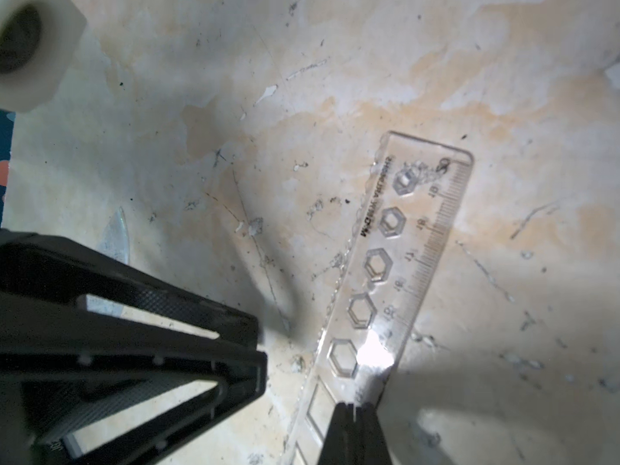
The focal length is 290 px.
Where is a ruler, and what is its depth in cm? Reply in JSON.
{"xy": [421, 172], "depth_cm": 9.4}
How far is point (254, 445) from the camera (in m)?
0.13
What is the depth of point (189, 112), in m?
0.16
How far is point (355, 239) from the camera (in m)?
0.11
